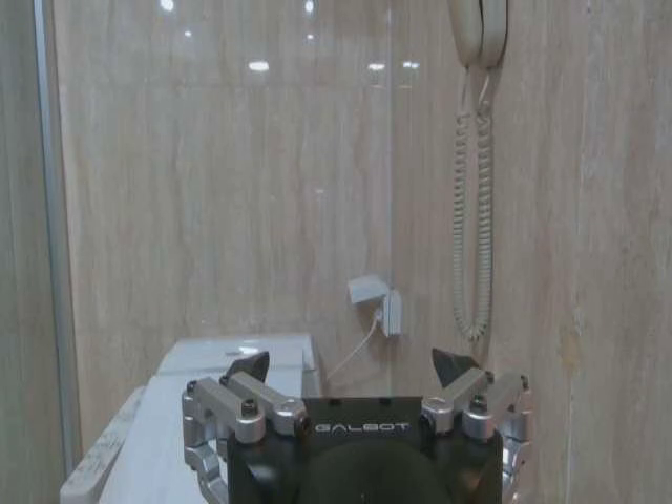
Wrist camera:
Please tell me the depth of the point at (226, 57) as seen from the camera.
107.6 centimetres

If I'm looking through this camera, how far away is the point at (149, 37)?
105.4 centimetres

Please tell me the depth of the point at (21, 123) as seen from the camera.
96.2 centimetres

I want to know how far the point at (280, 284) is from the camera.
109.7 centimetres

